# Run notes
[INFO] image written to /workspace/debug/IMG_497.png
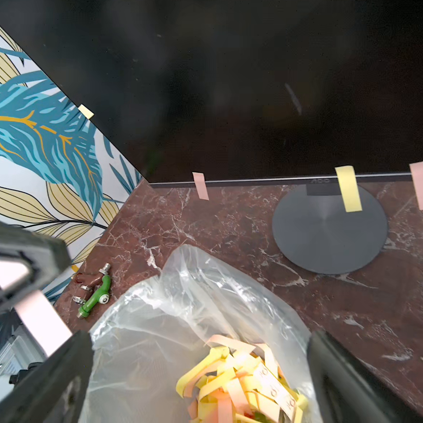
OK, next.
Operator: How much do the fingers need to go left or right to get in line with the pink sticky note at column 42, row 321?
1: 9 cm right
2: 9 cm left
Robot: 2
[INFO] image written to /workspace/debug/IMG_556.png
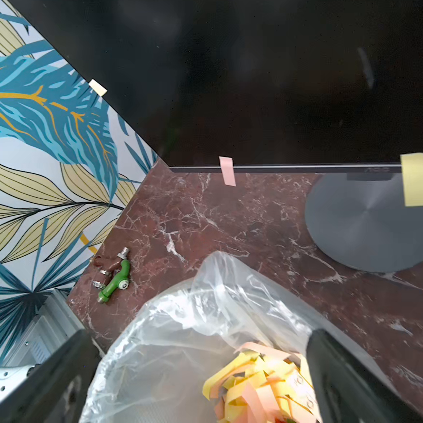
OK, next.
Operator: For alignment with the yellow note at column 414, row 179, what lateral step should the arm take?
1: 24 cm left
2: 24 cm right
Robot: 2
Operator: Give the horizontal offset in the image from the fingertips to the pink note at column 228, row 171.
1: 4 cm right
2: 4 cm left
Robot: 1
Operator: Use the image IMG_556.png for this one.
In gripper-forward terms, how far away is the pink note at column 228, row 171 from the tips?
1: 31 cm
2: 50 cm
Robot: 1
